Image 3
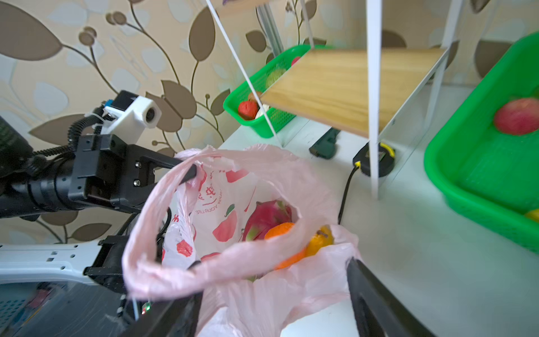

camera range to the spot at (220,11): 31.7 centimeters
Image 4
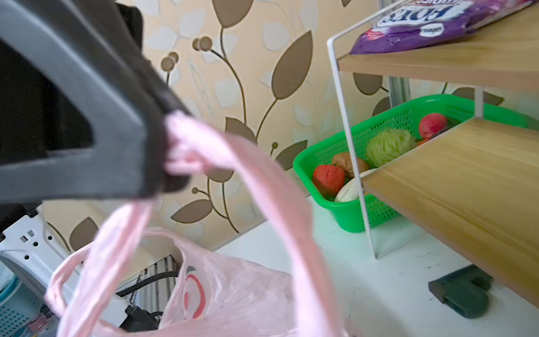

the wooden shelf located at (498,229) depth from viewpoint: 32.1 centimeters
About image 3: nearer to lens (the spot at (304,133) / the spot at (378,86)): the spot at (378,86)
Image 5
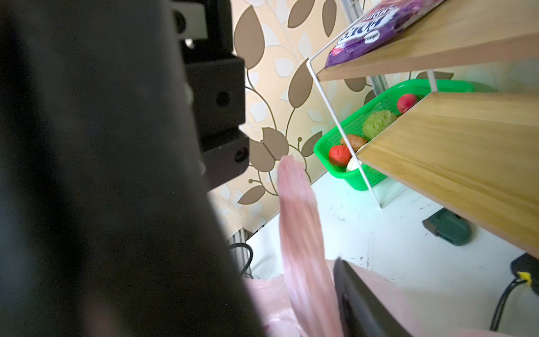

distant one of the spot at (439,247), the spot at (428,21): the spot at (439,247)
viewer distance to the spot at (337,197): 56.9 centimeters
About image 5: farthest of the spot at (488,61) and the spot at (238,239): the spot at (238,239)
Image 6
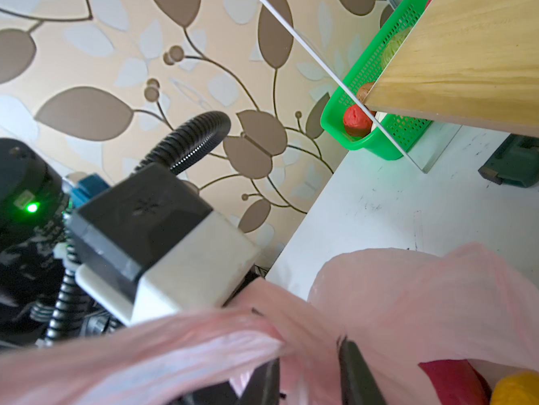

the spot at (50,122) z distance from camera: 57.7 centimeters
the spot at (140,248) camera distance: 7.7 centimeters
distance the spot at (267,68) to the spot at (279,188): 26.7 centimeters
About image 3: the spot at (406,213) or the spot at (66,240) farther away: the spot at (66,240)
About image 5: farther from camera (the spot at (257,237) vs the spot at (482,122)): the spot at (257,237)
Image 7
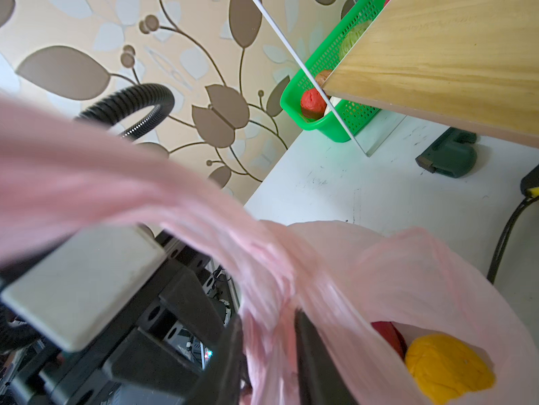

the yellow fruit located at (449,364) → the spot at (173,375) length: 20.7 centimeters
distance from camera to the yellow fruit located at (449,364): 18.3 centimeters
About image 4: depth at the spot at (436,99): 74.5 centimeters
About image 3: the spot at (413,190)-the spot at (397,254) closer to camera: the spot at (397,254)
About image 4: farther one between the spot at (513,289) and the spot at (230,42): the spot at (230,42)
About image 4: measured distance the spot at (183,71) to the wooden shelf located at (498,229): 57.2 centimeters
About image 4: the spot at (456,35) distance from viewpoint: 26.4 centimeters
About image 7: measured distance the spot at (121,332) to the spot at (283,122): 65.1 centimeters
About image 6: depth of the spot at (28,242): 13.7 centimeters
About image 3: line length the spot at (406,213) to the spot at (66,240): 89.2 centimeters
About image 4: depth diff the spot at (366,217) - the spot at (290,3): -18.2 centimeters
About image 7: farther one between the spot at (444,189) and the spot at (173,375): the spot at (444,189)
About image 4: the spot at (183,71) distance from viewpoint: 62.1 centimeters
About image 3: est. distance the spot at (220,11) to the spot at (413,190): 44.9 centimeters
